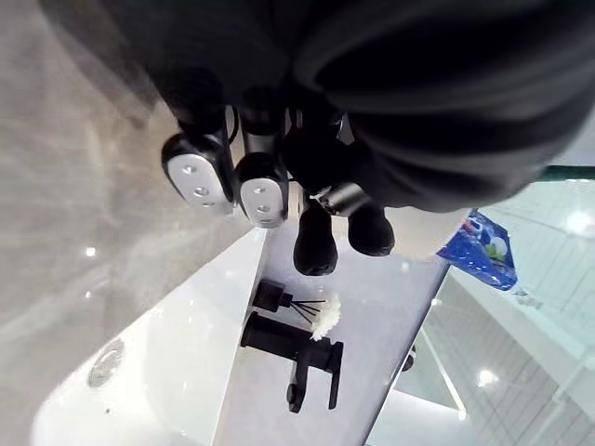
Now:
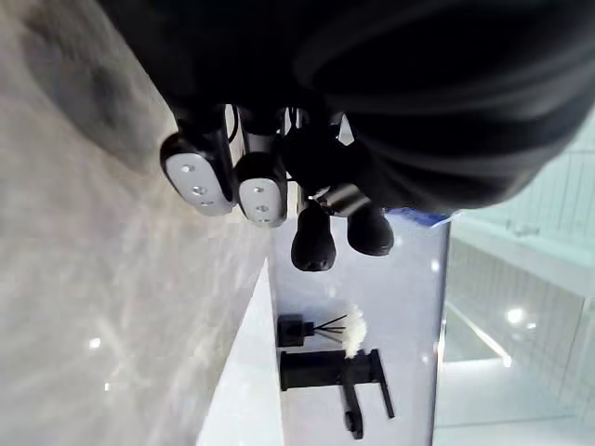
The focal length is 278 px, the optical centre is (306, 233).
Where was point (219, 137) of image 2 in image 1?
on the gripper
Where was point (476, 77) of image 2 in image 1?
on the gripper
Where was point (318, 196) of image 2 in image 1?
on the gripper
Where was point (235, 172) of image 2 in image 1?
on the gripper
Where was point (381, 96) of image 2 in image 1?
on the gripper
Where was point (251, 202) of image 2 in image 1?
on the gripper
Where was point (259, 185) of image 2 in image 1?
on the gripper
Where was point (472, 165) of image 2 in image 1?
on the gripper
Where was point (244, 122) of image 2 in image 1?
on the gripper
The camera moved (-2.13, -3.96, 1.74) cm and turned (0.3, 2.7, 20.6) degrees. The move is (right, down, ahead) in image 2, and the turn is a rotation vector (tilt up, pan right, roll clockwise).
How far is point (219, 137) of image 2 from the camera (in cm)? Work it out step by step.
In image 1: it moves with the camera, so can't triangulate
Depth ≈ 9.1 cm
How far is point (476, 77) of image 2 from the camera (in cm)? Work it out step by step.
In image 1: it moves with the camera, so can't triangulate
Depth ≈ 4.4 cm
